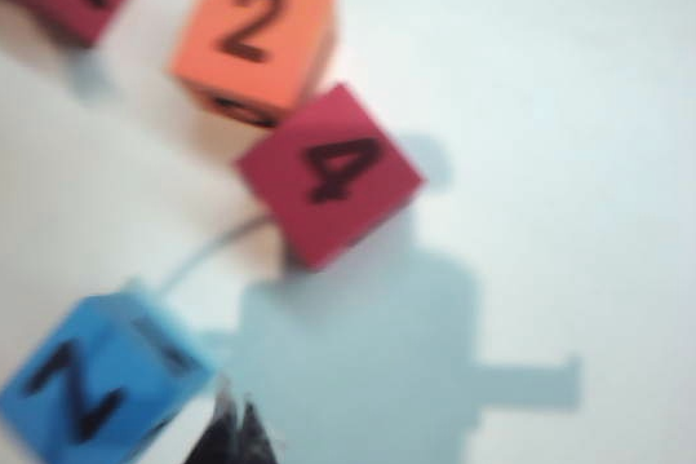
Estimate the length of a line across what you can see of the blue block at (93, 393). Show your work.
Real size ≈ 7.2 cm
Edge pixels: (32, 450), (172, 322)
Size in pixels = √((172 - 32)² + (450 - 322)²) = 190 px
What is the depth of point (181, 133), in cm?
27.1
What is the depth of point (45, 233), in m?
0.269
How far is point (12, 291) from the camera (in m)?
0.266
